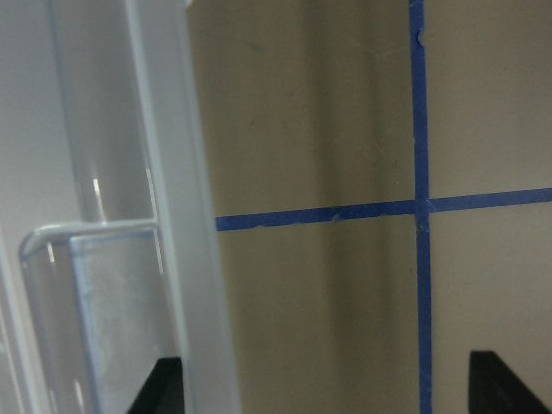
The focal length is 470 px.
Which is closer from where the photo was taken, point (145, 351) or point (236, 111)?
point (236, 111)

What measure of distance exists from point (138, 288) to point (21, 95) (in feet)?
0.477

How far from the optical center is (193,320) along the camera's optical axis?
0.332 metres

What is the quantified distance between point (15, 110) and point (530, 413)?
0.314m

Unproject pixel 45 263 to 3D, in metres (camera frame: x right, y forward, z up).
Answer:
(-0.154, 0.318, -0.038)

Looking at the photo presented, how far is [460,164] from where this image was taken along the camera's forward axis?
32.3cm

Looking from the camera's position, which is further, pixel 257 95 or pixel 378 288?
pixel 378 288

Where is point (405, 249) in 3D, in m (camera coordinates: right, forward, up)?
(0.093, 0.332, -0.031)

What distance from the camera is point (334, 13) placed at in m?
0.300

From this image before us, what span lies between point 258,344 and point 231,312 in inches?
1.23

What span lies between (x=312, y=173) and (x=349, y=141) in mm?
33

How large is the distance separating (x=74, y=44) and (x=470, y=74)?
10.18 inches

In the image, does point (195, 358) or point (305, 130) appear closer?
point (305, 130)

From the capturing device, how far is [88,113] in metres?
0.302

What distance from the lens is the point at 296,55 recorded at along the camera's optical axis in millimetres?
303

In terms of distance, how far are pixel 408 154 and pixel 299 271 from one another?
112mm

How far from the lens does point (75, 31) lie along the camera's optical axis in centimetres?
29.3

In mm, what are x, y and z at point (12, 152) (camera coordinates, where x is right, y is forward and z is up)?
(-169, 304, 35)

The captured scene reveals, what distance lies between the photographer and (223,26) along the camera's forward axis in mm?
297

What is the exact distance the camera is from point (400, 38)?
305 mm

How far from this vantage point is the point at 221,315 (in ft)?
1.091
